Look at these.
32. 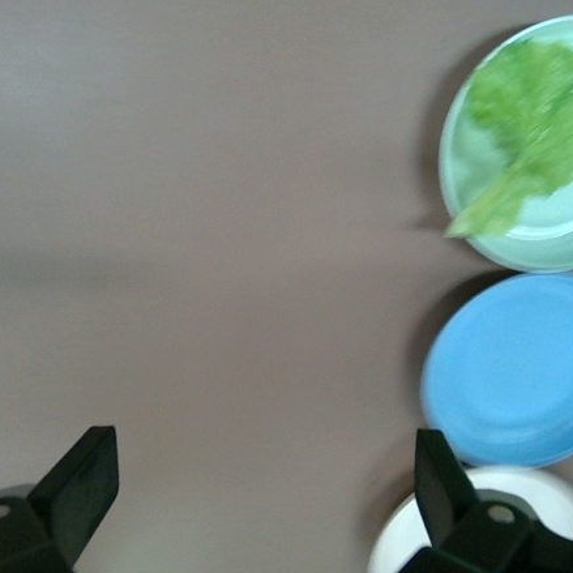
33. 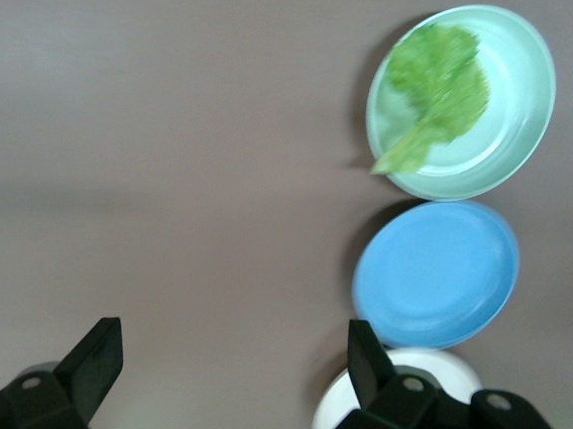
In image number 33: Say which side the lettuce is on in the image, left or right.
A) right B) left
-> A
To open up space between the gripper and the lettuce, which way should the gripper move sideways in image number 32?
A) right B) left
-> B
